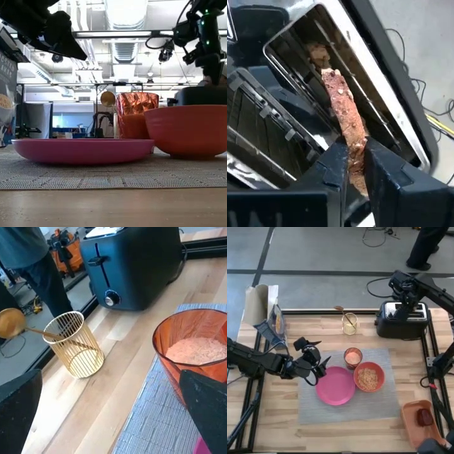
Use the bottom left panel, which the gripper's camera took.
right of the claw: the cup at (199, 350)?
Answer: Yep
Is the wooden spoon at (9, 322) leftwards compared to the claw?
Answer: Yep
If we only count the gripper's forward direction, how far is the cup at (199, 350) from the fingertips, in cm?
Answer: 13.1
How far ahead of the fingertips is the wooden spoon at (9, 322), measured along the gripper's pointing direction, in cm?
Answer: 20.1
